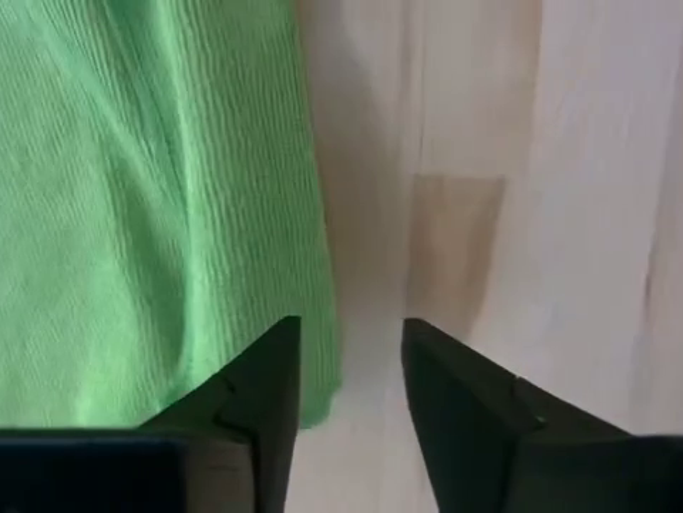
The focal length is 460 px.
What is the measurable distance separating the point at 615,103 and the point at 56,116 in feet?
0.59

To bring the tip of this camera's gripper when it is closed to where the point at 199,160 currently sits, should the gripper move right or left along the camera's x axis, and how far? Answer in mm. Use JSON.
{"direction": "left", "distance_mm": 41}

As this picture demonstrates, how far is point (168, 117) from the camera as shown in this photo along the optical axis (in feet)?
0.43

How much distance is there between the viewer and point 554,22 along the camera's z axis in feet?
0.48

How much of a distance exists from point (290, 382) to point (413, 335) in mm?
28

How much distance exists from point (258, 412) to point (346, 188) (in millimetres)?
105

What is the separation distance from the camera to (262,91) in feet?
0.40

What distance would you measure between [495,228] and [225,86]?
9.8 centimetres

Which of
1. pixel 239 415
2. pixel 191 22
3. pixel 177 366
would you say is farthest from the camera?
pixel 177 366

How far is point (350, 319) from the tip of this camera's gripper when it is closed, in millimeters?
54

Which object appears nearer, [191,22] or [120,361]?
[191,22]

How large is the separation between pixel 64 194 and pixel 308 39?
0.308ft

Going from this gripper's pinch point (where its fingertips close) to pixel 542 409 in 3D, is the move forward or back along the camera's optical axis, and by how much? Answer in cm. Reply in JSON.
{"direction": "back", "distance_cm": 4.4}

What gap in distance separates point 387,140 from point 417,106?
14 millimetres

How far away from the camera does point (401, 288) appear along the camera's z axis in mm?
162

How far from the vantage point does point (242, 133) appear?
0.396ft

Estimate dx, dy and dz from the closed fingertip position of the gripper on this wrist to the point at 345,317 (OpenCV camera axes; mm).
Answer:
(-3, 1, 54)

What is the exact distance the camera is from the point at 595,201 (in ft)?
0.52

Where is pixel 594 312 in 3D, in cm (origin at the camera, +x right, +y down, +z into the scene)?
(8.8, 2.0, 16.4)

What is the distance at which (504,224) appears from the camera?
159mm

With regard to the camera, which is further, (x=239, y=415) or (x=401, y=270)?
(x=401, y=270)

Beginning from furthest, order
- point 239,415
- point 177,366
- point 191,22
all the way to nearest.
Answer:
point 177,366
point 191,22
point 239,415

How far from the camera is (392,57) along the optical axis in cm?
14.9

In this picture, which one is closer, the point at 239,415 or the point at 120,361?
the point at 239,415

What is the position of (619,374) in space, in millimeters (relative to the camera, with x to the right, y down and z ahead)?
(99, 42, 168)

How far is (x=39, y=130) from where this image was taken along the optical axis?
14.3 centimetres

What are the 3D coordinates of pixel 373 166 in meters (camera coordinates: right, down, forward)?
(0.011, -0.030, 0.155)
